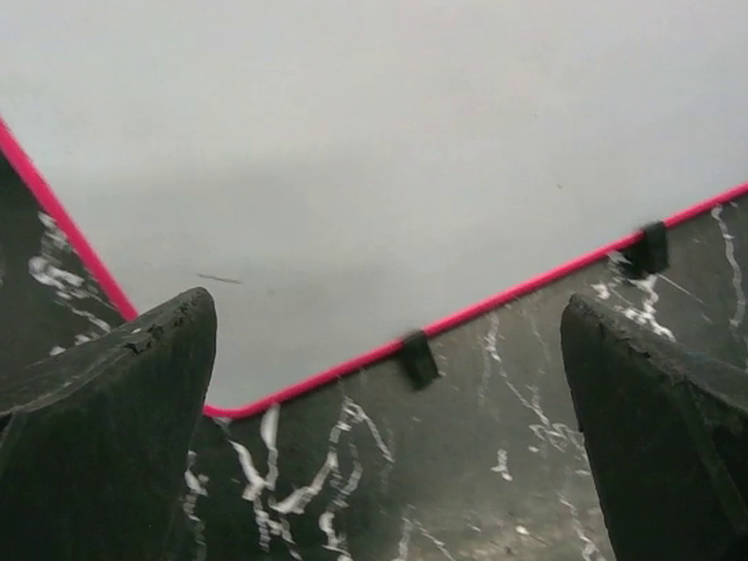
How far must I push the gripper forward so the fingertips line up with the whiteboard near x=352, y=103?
4.5 inches
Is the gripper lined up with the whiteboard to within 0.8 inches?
no
